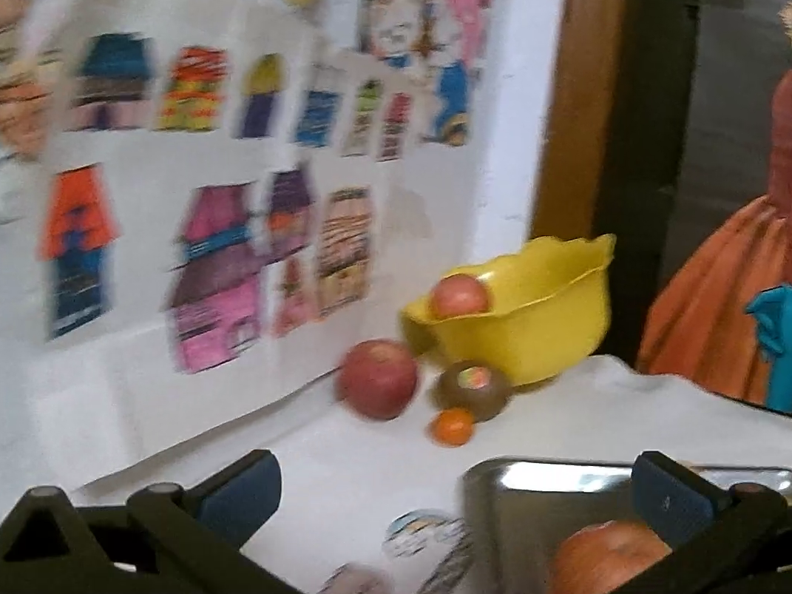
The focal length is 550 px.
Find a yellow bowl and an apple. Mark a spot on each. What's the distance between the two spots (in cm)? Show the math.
Yellow bowl: at (547, 321), depth ≈ 48.0 cm
Apple: at (378, 371), depth ≈ 43.8 cm
Offset in the image plane ≈ 14.9 cm
Depth offset = 48.0 - 43.8 = 4.2 cm
Straight-line distance = sqrt(offset in the image plane^2 + depth offset^2) = sqrt(14.9^2 + 4.2^2) = 15.5 cm
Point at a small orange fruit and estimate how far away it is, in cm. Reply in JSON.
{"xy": [452, 428], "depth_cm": 42.9}
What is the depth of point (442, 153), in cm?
56.8
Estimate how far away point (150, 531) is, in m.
0.079
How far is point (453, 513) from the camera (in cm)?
34.9
